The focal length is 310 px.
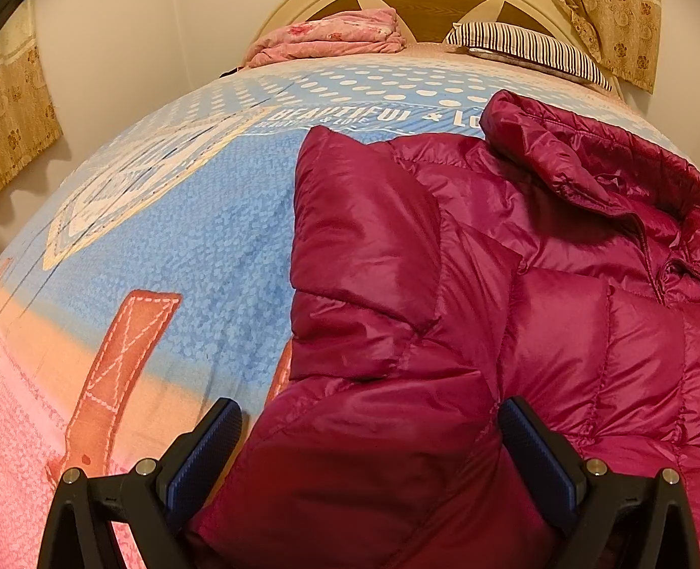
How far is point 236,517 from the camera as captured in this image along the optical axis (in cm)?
5.7

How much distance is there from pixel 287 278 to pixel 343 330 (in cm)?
6.9

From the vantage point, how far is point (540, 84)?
1.703 ft

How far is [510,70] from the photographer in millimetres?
636

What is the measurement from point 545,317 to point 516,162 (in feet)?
0.279

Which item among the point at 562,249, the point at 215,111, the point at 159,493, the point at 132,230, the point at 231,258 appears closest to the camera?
the point at 159,493

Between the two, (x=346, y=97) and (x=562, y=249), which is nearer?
(x=562, y=249)

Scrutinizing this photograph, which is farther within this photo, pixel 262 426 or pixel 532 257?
pixel 532 257

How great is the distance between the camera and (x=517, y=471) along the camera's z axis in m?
0.074

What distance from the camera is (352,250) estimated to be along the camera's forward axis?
0.089m

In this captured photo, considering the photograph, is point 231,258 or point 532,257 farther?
point 231,258

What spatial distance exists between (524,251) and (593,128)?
0.150m

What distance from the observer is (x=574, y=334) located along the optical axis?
0.091 meters

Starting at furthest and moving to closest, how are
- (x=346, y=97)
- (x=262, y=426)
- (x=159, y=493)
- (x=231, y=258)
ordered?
(x=346, y=97), (x=231, y=258), (x=262, y=426), (x=159, y=493)

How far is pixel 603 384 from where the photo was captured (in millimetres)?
81

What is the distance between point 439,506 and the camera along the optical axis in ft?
0.207

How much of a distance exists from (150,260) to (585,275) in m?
0.239

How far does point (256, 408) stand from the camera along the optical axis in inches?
4.05

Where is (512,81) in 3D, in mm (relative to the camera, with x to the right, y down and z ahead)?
(336, -446, 490)

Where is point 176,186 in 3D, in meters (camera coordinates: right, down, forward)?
(-0.152, -0.088, 0.231)

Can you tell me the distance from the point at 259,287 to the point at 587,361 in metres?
0.143

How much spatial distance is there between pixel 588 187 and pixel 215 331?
0.178 m

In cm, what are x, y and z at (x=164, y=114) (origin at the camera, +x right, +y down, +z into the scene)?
(-45.6, -42.4, 57.3)
